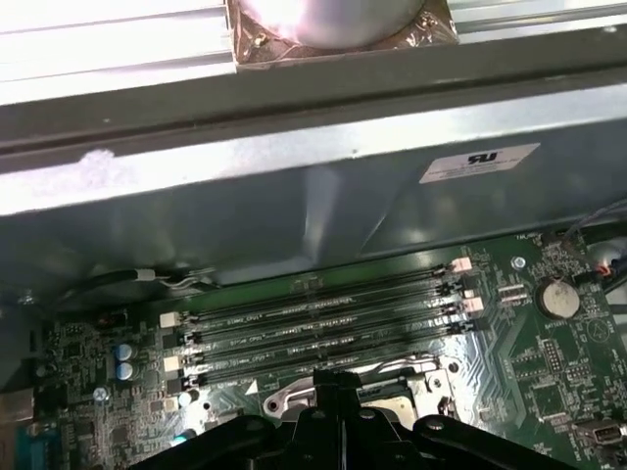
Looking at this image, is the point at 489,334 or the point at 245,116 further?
the point at 489,334

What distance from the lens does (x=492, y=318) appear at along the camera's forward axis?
0.695 ft

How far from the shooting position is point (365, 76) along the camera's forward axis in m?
0.07

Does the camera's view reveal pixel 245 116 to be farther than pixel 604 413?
No

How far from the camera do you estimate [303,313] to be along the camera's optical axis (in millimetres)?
206

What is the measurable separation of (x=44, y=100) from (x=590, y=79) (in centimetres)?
9.7

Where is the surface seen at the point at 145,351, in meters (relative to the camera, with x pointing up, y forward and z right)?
(-0.057, 0.200, -0.086)

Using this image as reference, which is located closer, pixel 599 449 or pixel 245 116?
pixel 245 116

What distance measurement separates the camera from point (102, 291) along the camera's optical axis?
173mm

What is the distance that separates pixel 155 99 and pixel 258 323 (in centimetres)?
15.5

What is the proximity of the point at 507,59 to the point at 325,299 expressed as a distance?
15.5 cm

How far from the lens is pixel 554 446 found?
19.6 centimetres

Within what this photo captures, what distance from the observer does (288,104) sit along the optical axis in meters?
0.07

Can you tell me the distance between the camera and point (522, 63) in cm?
7.1

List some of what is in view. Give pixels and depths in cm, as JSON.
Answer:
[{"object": "coin cell battery", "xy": [557, 297], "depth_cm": 21.0}]

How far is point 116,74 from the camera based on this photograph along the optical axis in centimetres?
26.8

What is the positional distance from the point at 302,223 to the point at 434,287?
0.335 feet

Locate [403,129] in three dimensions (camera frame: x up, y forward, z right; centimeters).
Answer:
(1.9, 6.7, 1.6)
